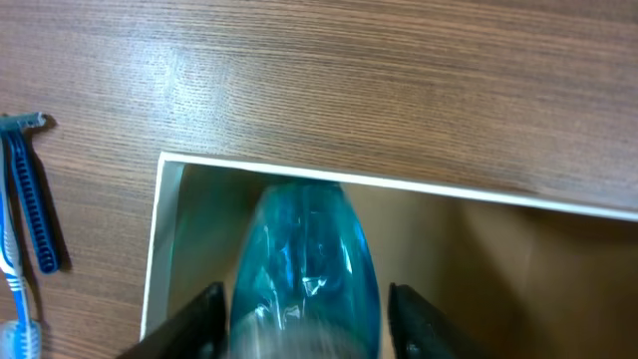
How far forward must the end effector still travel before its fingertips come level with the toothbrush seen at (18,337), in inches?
Approximately 3.4 inches.

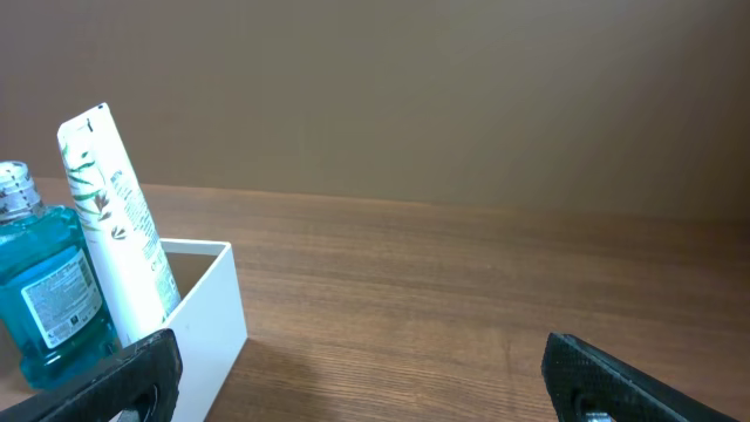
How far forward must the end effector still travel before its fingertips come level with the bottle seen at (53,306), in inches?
Approximately 5.8 inches.

